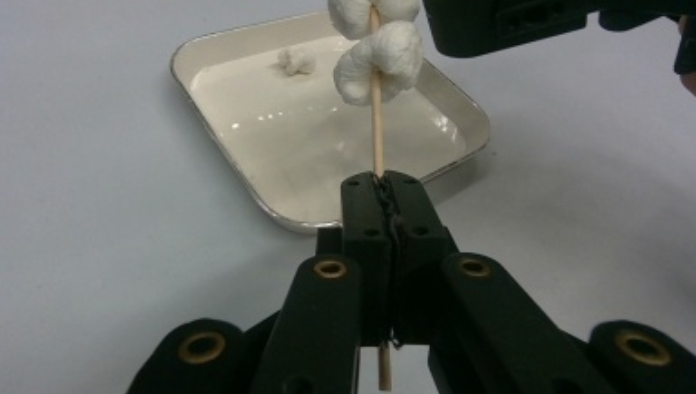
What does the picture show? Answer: A black gripper holds a thin wooden stick with white, puffy lumps on it near a shallow white tray on a pale surface, with another similar lump in the tray.
How distant is the surface at (218,197) from the white square tray at pixel (229,129)? Use centimeters. Number only. Answer: 4.4
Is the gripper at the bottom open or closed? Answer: Closed on a wooden stick
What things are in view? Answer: White tray, wooden stick, white puffy lumps, black grippers
